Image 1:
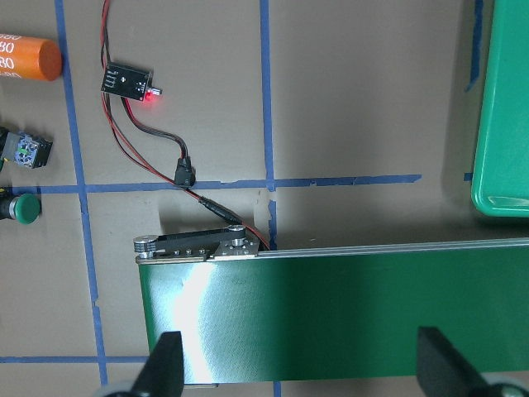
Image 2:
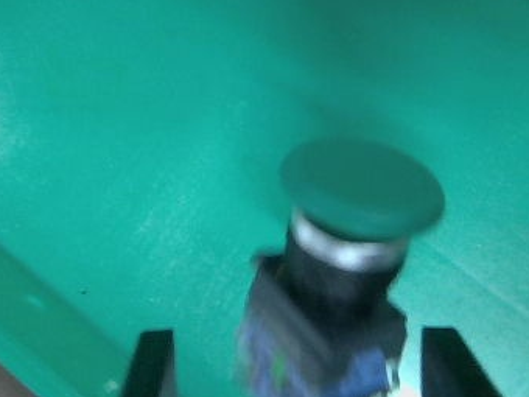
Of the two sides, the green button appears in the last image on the right.
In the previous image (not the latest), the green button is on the left.
